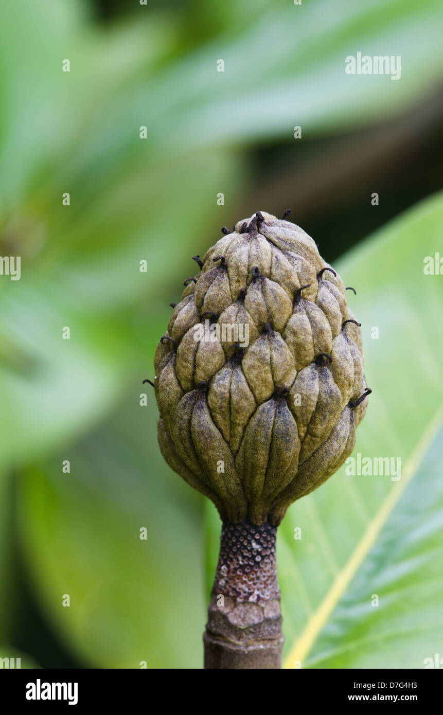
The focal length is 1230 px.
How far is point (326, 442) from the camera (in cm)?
27.1
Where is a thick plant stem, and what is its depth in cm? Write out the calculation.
Position in the image: (245, 601)
Edges: (241, 667), (249, 524)
Span in pixels = sqrt((249 - 241)^2 + (667 - 524)^2) = 143 px
Actual span ≈ 3.3 cm
Depth = focal length * actual span / span in pixels = 1230 * 3.3 / 143 = 28.4 cm
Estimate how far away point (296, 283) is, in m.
0.264
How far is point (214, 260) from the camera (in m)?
0.267
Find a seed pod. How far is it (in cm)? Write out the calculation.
Position in the image: (258, 394)
Edges: (237, 665), (269, 215)
Span in pixels = sqrt((269 - 237)^2 + (665 - 215)^2) = 451 px
Actual span ≈ 9.8 cm
Depth = focal length * actual span / span in pixels = 1230 * 9.8 / 451 = 26.7 cm
